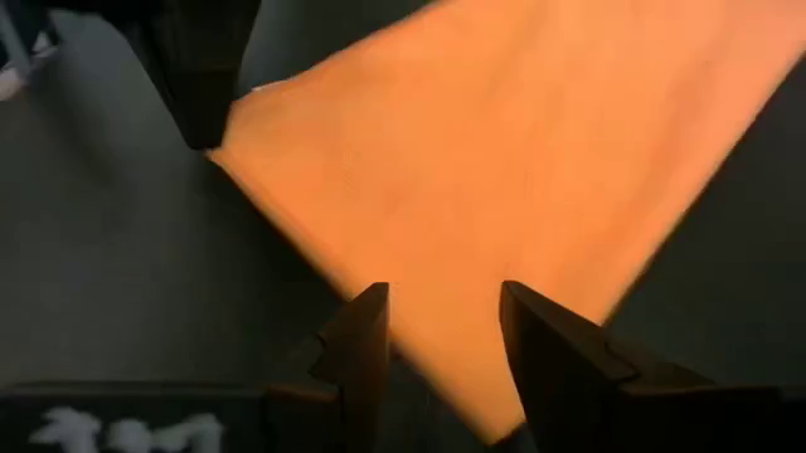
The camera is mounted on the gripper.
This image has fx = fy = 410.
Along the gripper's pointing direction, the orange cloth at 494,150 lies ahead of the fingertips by 10.2 centimeters.
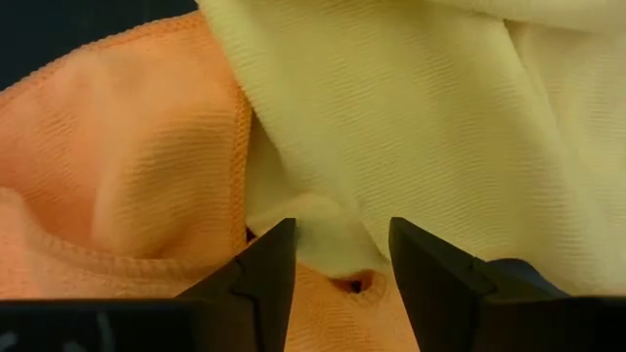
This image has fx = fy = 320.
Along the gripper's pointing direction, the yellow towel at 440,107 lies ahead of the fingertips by 1.6 centimeters.
